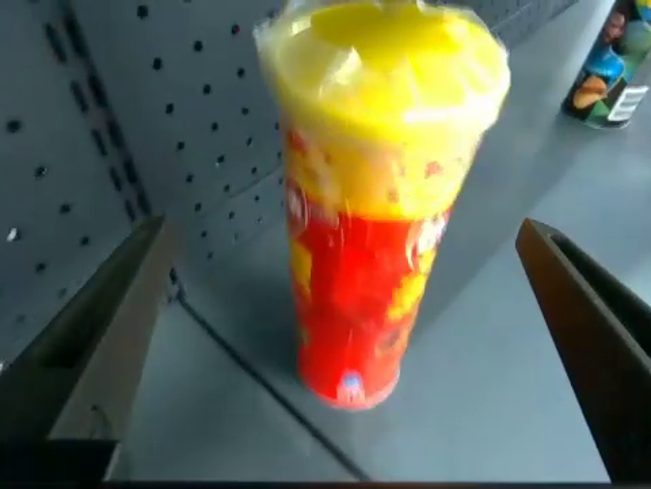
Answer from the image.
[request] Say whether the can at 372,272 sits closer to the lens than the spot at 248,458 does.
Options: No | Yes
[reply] Yes
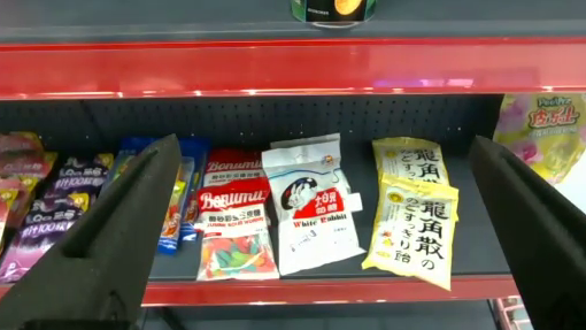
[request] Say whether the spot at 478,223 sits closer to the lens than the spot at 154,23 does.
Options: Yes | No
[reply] No
